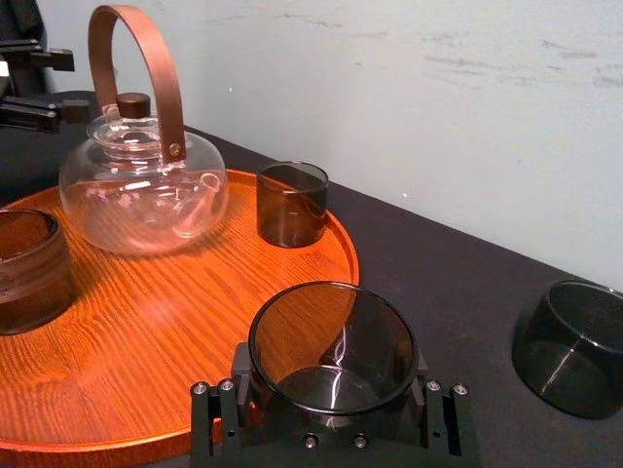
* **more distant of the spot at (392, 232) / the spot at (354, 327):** the spot at (392, 232)
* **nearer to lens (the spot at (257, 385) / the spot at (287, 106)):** the spot at (257, 385)
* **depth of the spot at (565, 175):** 349 millimetres
